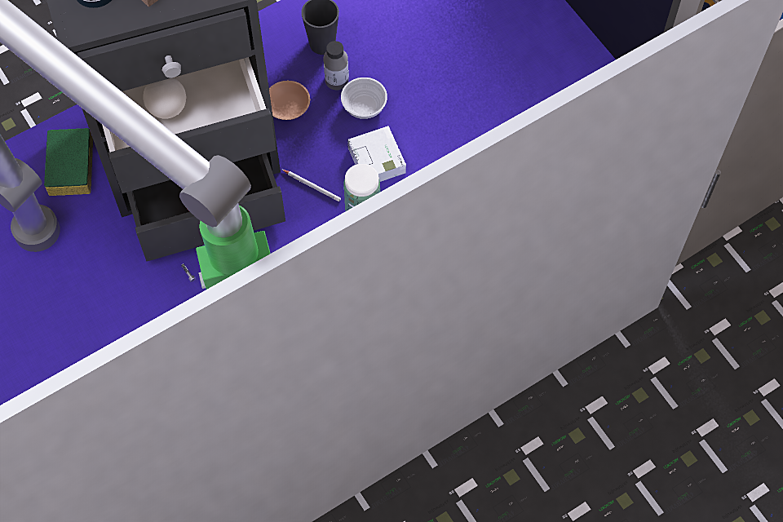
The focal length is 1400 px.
the sponge at (68, 161) camera range (m)	2.4
camera range to the bottle at (336, 66) (m)	2.5
the ball at (165, 98) camera range (m)	2.2
the box at (378, 152) depth from viewpoint (m)	2.5
estimated depth of the surface at (139, 210) (m)	2.4
